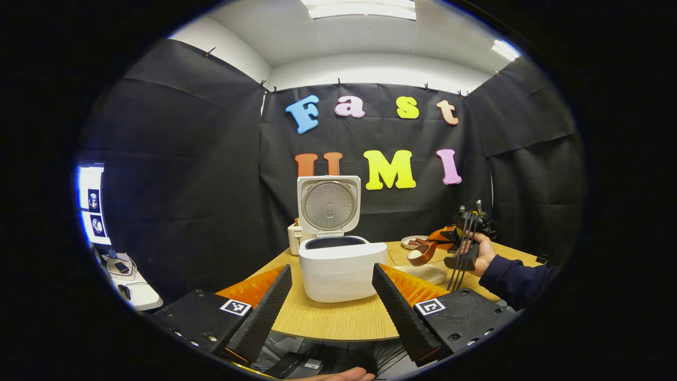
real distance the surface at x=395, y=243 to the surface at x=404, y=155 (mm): 663
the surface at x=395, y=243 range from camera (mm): 898
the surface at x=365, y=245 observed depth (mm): 403
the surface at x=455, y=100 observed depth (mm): 1024
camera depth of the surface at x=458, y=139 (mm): 1009
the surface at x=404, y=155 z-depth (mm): 1079
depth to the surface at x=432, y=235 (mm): 373
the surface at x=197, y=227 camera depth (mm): 594
